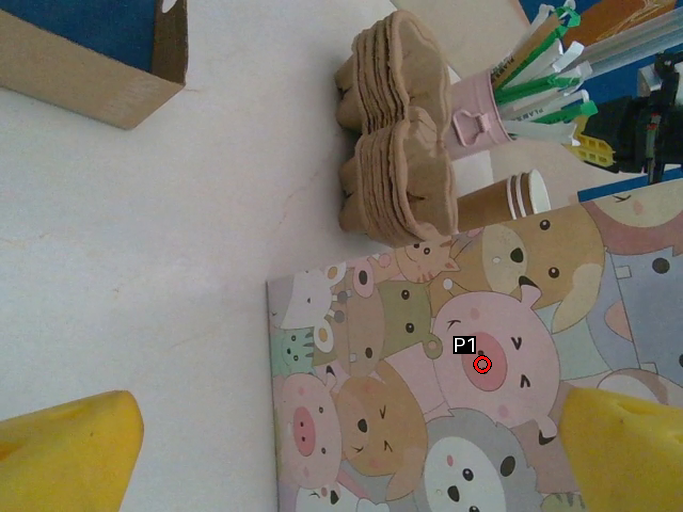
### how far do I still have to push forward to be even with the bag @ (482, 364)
about 8.6 centimeters

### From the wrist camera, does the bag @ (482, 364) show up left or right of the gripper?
right

